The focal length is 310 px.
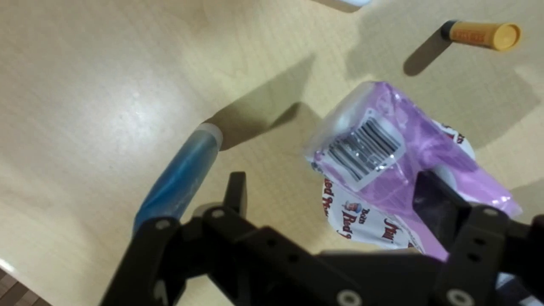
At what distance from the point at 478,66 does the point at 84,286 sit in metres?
0.458

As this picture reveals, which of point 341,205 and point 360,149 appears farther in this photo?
point 341,205

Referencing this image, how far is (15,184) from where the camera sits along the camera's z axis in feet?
1.014

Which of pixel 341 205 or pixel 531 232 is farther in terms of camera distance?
pixel 341 205

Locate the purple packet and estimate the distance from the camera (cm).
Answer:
(382,140), 16.0 cm

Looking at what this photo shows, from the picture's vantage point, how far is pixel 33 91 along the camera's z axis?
268 millimetres

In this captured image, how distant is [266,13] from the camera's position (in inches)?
9.25

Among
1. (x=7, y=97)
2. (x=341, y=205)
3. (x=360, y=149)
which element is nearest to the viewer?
(x=360, y=149)

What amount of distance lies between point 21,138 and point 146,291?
294 mm

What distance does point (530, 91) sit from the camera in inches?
9.87

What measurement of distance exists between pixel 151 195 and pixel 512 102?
11.09 inches

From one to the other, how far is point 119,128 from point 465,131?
0.991 ft

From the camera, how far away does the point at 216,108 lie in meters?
0.268

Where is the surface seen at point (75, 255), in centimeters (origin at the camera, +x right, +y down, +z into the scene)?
(-22.0, 11.3, 34.5)

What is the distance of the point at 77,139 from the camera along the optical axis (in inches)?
11.23

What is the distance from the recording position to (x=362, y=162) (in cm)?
16.7

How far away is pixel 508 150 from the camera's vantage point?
272 mm

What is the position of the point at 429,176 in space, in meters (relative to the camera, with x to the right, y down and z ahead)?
(0.074, 0.011, 0.149)
